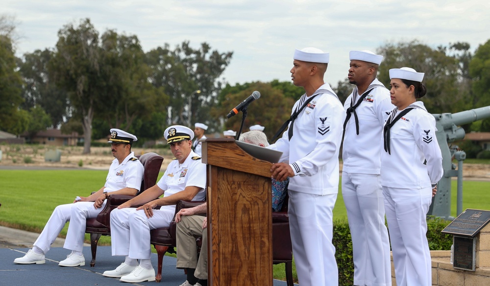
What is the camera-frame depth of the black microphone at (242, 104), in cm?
898.4
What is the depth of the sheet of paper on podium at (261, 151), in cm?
823.4
